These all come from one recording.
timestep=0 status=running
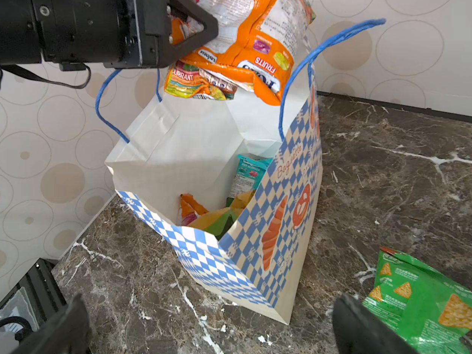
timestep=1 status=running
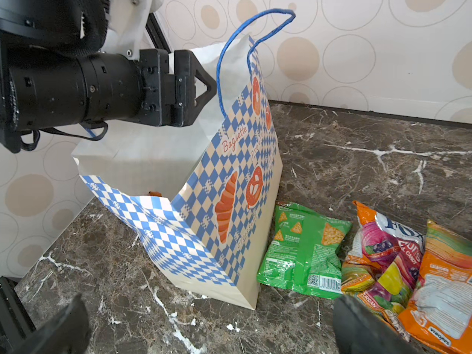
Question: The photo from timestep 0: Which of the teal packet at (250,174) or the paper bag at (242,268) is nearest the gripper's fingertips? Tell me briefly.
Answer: closer: the paper bag

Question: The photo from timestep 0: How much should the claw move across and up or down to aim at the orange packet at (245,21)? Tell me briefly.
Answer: Shift it 3.5 cm right and 9.4 cm up.

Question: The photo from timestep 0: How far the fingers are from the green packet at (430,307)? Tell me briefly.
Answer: approx 33.4 cm

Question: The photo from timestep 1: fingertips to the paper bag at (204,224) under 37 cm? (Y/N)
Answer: Y

